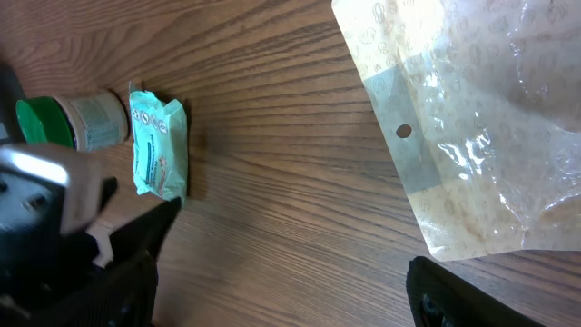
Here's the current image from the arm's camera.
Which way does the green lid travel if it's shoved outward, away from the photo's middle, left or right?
left

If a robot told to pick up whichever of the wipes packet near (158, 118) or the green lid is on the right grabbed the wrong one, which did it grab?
the green lid

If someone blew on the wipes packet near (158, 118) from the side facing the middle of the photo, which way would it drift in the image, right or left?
left

